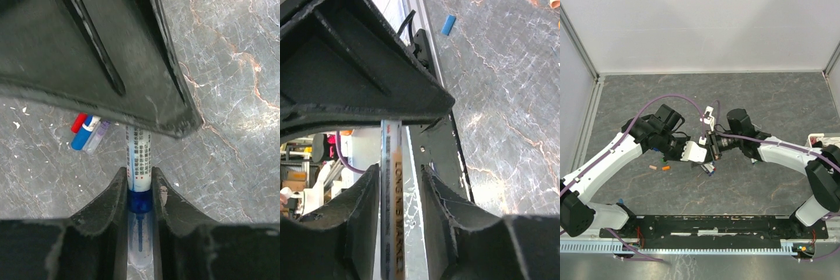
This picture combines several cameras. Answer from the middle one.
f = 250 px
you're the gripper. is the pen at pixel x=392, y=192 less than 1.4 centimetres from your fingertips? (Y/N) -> N
